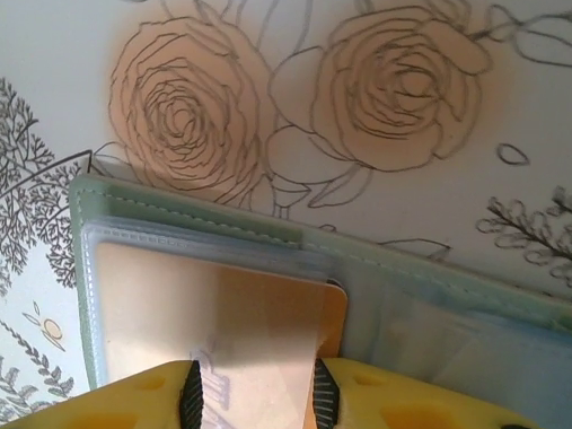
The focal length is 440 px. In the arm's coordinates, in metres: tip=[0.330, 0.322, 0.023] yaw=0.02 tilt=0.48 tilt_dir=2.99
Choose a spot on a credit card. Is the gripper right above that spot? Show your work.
Credit card: at (228, 313)
Going straight down, the gripper lands at: (265, 369)
Gap right in the picture ≈ -0.009 m
Gap up in the picture ≈ 0.011 m
Picture right, in the arm's axes = (cos(yaw), sin(yaw)) = (cos(0.02), sin(0.02)) = (1.000, 0.020)
Picture up, in the arm's axes = (-sin(yaw), cos(yaw)) = (-0.020, 1.000)
Move = gap right × picture right + gap up × picture up = -0.009 × (1.000, 0.020) + 0.011 × (-0.020, 1.000) = (-0.009, 0.011) m
Target = tip + move = (0.330, 0.322) + (-0.009, 0.011) = (0.321, 0.333) m
Distance to move = √((-0.009)² + 0.011²) = 0.014 m
Lined up (within 0.02 m)? 0.014 < 0.02, so yes
